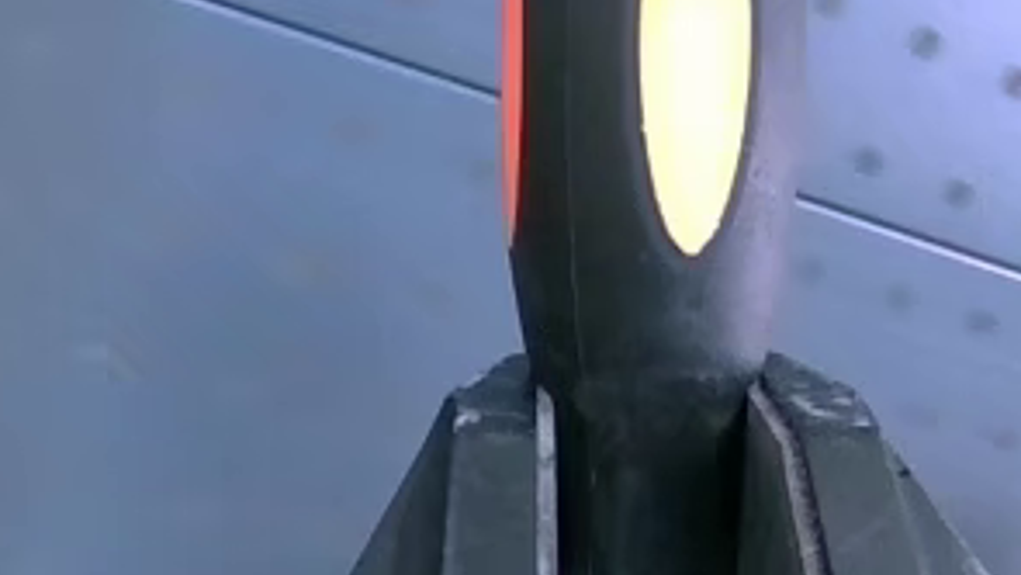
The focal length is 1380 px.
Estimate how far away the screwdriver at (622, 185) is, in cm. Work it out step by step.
Physical span ~ 2.4 cm
Opposite edges: (507, 185), (794, 185)
Span in pixels = 794 - 507 = 287 px
Distance from the camera = focal length * physical span / span in pixels = 1380 * 2.4 / 287 = 11.5 cm
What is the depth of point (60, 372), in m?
0.230
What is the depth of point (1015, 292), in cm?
30.1
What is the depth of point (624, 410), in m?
0.113
